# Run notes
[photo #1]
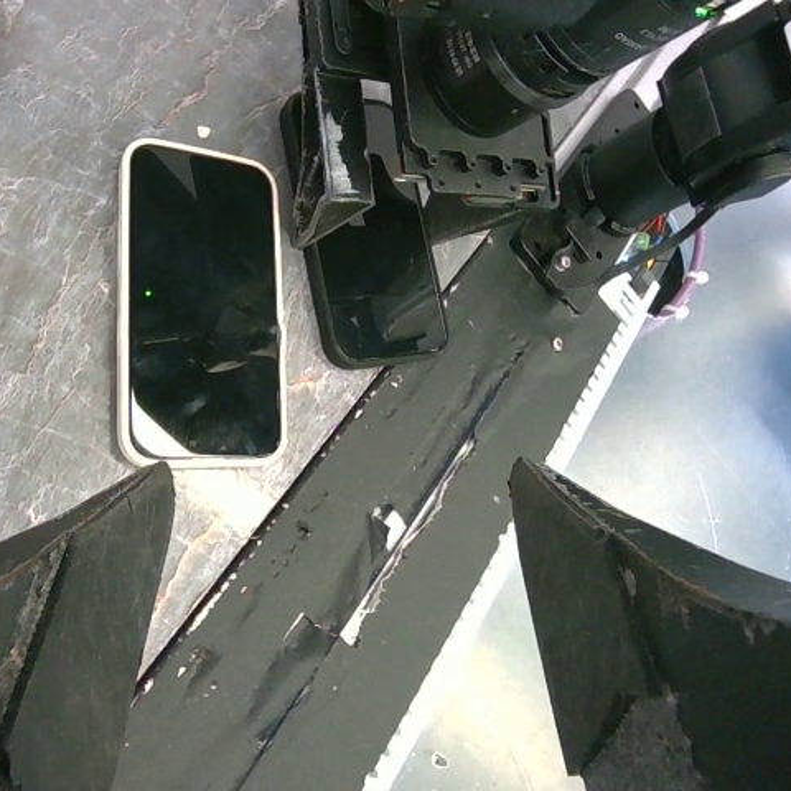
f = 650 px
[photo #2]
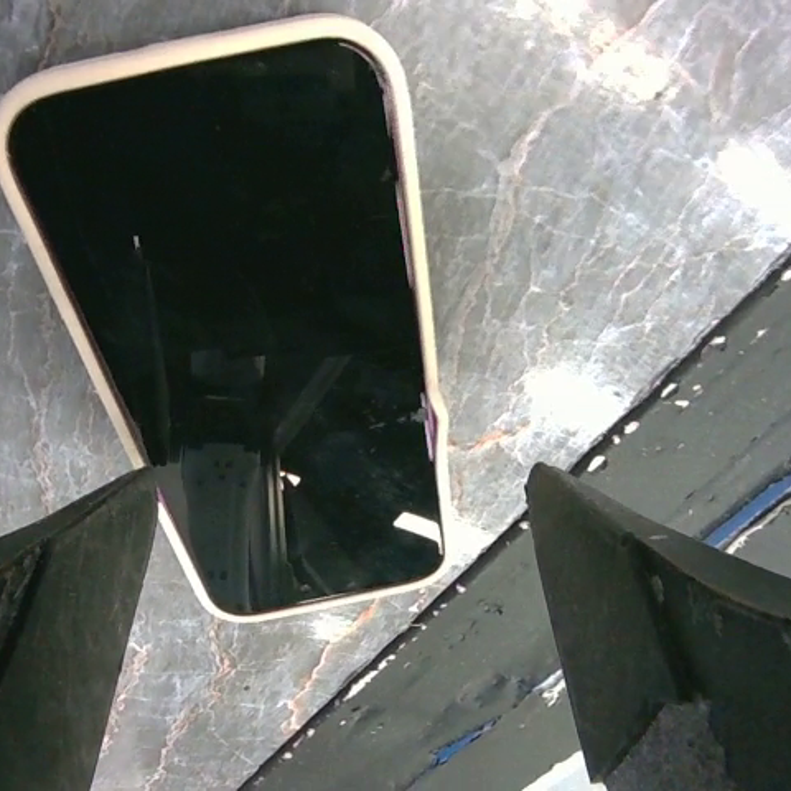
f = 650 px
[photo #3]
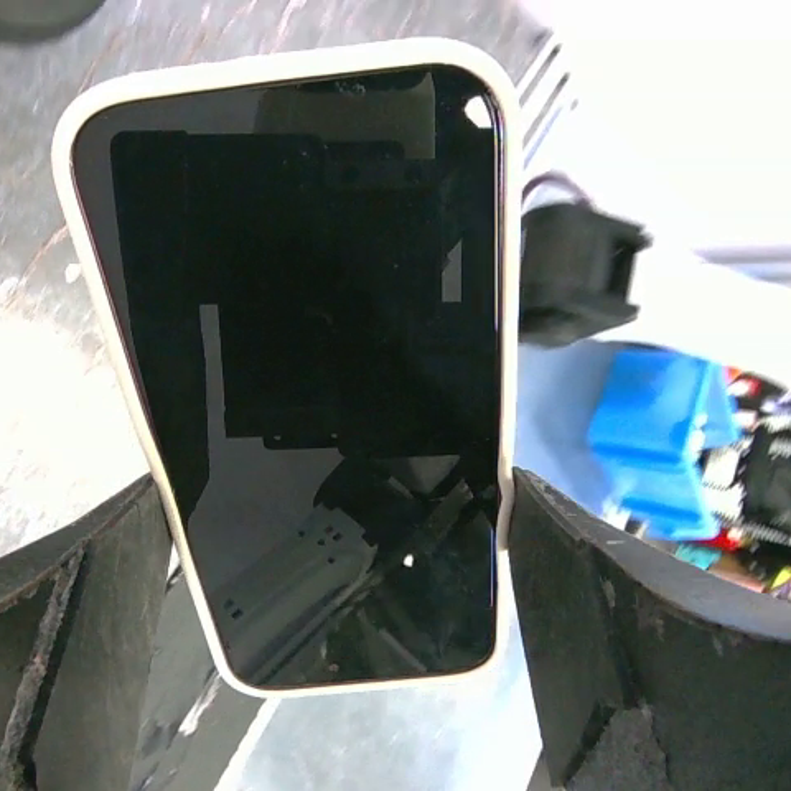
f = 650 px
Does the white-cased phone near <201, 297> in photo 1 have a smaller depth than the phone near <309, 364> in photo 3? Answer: Nope
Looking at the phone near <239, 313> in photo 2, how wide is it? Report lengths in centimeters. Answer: 7.6
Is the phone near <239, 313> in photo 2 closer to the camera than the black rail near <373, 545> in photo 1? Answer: Yep
